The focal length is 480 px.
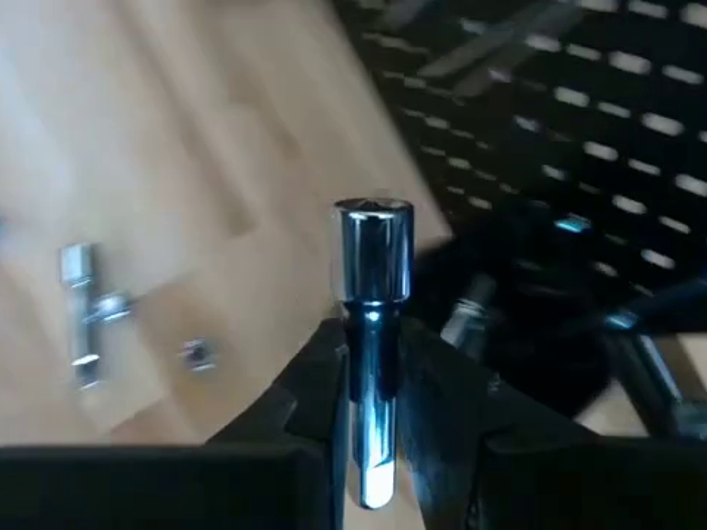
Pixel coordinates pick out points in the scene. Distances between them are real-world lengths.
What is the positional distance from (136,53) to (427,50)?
6.52 inches

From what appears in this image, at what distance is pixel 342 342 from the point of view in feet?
0.293

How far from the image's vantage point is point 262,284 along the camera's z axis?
0.904ft

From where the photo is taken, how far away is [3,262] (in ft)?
0.737

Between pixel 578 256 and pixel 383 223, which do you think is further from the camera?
pixel 578 256

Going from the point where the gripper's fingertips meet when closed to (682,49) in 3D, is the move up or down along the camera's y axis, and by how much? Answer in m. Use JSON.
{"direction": "up", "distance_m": 0.091}

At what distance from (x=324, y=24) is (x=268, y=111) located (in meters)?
0.078

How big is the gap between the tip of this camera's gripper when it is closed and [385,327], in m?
0.013

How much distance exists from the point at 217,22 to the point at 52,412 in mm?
241

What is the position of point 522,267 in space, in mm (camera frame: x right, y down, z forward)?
(85, 1, 248)

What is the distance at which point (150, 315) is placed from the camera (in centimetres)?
24.8

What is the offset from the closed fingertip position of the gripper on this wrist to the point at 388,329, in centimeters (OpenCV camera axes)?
(0.4, -0.5, -1.2)

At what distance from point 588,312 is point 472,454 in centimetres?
19.6

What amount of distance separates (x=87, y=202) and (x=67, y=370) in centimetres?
8.8

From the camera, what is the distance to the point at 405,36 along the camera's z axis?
0.260 metres

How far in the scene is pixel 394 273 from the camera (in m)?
0.096

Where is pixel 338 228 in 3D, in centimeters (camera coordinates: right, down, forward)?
(-0.3, -0.7, 9.7)

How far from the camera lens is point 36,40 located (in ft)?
0.805

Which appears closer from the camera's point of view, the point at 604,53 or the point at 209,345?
the point at 604,53

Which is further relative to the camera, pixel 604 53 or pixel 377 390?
pixel 604 53

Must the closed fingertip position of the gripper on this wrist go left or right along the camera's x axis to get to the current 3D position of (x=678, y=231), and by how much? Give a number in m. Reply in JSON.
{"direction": "right", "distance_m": 0.125}

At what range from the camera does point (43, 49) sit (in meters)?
0.247

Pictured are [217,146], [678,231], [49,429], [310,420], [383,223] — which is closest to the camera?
[310,420]

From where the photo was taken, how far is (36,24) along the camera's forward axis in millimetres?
247

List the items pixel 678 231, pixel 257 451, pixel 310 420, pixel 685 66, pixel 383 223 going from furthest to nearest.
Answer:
pixel 678 231 > pixel 685 66 > pixel 383 223 > pixel 310 420 > pixel 257 451

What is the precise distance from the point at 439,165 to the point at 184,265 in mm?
159

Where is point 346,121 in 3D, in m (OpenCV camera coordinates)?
(-0.005, -0.094, 0.314)
